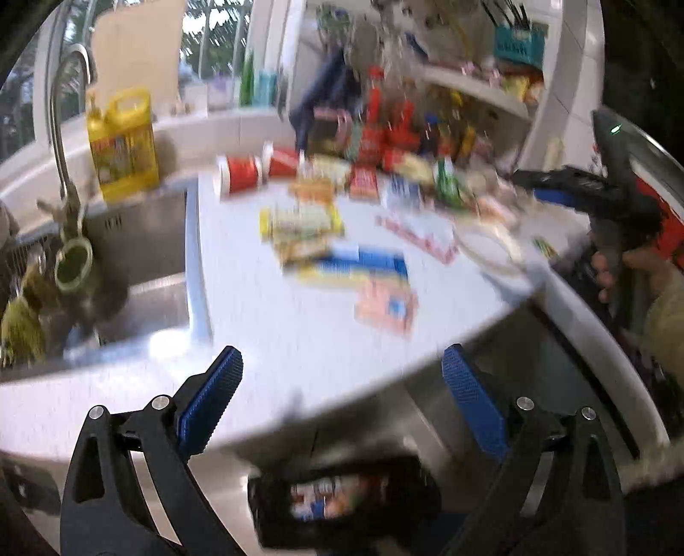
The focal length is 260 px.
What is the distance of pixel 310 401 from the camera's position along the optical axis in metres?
0.197

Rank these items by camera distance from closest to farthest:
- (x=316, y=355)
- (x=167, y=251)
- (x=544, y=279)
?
(x=316, y=355) < (x=544, y=279) < (x=167, y=251)

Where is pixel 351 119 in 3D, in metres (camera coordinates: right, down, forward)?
(0.015, -0.349, 0.500)

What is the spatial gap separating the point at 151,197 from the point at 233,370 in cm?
49.6

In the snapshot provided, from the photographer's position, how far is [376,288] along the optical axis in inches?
11.71

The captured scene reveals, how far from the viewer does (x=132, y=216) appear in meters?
0.398

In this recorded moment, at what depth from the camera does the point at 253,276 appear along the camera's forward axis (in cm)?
29.0

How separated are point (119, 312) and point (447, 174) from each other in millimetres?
773

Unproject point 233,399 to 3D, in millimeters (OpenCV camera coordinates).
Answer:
(-90, 98, 185)

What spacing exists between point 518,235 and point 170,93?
931mm

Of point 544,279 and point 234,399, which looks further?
point 544,279

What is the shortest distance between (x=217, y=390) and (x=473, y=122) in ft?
2.776

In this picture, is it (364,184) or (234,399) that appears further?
(364,184)

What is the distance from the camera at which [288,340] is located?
0.237 m

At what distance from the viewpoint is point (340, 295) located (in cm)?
28.9

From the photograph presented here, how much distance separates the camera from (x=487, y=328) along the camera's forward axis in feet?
0.958

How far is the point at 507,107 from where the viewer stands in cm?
47.9

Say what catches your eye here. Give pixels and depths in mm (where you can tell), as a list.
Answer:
- orange packet [387, 308]: 280 mm
- tap [59, 152]
- steel sink [141, 291]: 489 mm
- red-white wrapper [421, 238]: 395 mm
- yellow bottle [124, 141]
- yellow-green packet [299, 220]: 363 mm
